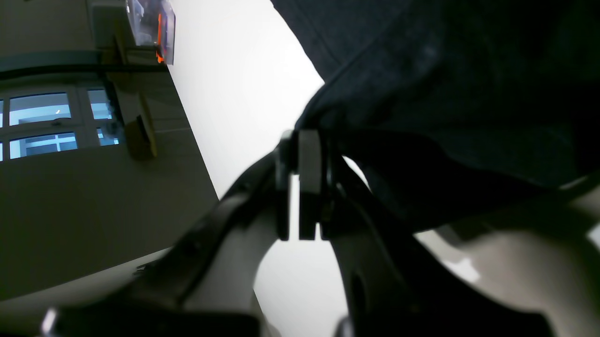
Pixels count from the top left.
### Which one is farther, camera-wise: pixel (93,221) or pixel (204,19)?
pixel (93,221)

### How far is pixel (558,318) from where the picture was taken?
12.4 cm

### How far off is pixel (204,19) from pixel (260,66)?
19.9 cm

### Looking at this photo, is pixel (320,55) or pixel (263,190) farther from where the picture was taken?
pixel (320,55)

